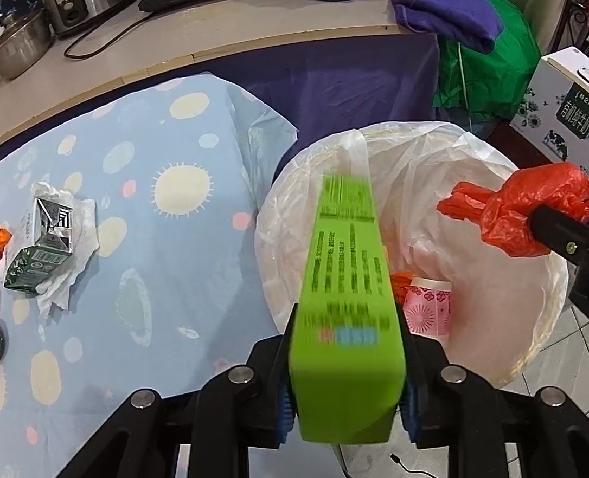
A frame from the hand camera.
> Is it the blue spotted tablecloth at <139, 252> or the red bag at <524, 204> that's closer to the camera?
the red bag
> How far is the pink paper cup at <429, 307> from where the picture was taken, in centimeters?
36.4 cm
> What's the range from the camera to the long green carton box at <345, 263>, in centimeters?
11.0 cm
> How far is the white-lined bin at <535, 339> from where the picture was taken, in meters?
0.189 m
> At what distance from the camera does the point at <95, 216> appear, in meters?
0.315 m
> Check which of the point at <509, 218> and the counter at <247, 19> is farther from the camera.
the counter at <247, 19>
